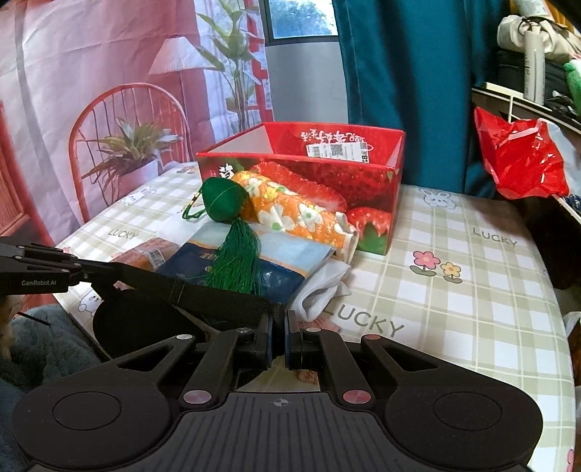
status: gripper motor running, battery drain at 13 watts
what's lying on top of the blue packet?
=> a green bundle of stringy stuff is on the blue packet.
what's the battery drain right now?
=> the battery drain is 13 watts.
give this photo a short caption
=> items on a plaid tablecloth
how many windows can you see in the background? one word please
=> one
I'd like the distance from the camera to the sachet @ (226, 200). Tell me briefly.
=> Depth: 30.1 cm.
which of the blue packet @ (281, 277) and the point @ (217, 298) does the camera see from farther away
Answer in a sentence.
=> My answer is the blue packet.
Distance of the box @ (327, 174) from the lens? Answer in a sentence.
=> It's about 32.1 cm away.
